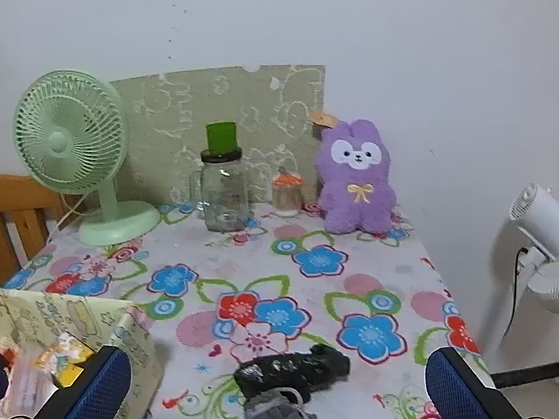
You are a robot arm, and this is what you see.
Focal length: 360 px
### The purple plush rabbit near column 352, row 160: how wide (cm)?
About 11.9 centimeters

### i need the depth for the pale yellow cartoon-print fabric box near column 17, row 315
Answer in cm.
About 32.4 centimeters

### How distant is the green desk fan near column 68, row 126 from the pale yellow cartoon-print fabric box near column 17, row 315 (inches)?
About 11.8 inches

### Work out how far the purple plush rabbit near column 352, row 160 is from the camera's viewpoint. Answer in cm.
About 60.8 centimeters

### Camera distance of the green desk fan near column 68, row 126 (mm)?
About 464 millimeters

